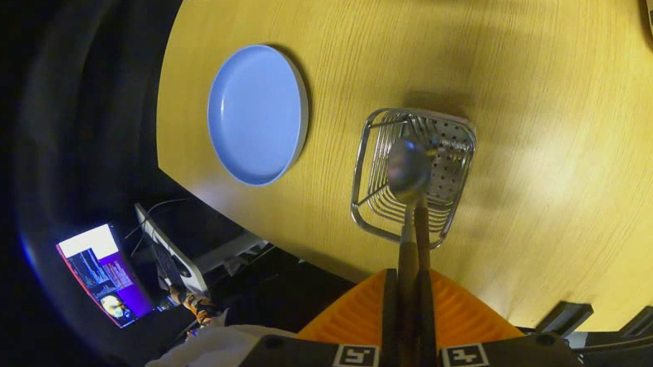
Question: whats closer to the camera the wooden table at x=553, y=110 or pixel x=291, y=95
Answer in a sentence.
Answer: Of the wooden table at x=553, y=110 and pixel x=291, y=95, the camera is closer to the wooden table at x=553, y=110.

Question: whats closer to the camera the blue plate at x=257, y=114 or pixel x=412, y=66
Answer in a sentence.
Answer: Of the blue plate at x=257, y=114 and pixel x=412, y=66, the camera is closer to pixel x=412, y=66.

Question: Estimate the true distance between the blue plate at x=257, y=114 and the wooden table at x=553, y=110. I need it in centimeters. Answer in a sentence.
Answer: Measured in 3D, the distance from the blue plate at x=257, y=114 to the wooden table at x=553, y=110 is 35.3 centimeters.

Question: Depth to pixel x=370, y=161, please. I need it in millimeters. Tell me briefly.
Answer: Pixel x=370, y=161 sits 285 millimeters from the camera.

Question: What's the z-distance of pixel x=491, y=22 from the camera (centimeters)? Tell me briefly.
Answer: Pixel x=491, y=22 sits 17.4 centimeters from the camera.

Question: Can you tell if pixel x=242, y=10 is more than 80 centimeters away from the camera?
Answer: No

